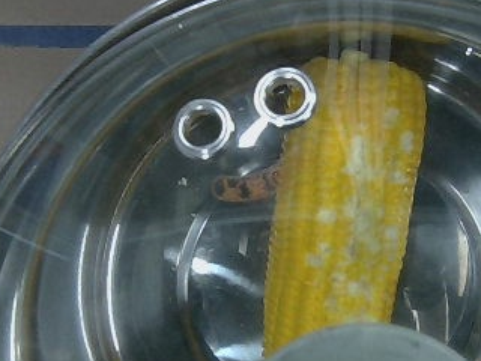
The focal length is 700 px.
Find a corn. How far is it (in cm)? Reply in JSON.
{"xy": [350, 161], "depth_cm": 24.7}
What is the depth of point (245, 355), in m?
0.293
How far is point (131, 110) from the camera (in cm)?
22.2
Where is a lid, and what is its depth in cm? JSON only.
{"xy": [337, 134], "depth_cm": 24.7}
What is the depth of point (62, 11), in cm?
32.1
